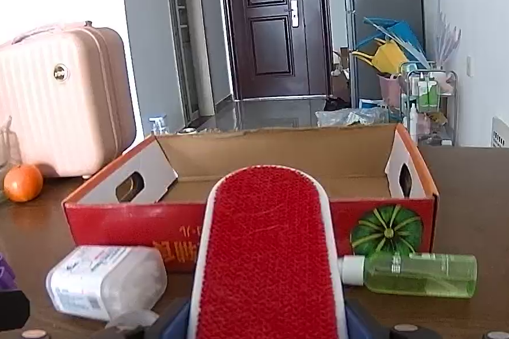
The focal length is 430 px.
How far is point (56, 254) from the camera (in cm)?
43.0
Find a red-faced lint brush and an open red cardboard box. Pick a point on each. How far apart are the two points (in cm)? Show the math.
Red-faced lint brush: pixel (269, 292), depth ≈ 13.2 cm
Open red cardboard box: pixel (127, 217), depth ≈ 35.5 cm
Offset in the image plane ≈ 12.1 cm
Depth offset = 35.5 − 13.2 = 22.3 cm
Distance = √(offset in the image plane² + depth offset²) = √(12.1² + 22.3²) = 25.4 cm
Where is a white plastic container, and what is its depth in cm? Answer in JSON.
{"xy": [99, 280], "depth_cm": 29.8}
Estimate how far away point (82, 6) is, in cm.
256.3
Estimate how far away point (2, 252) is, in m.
0.444
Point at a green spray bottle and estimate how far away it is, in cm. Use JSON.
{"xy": [416, 275], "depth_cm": 30.4}
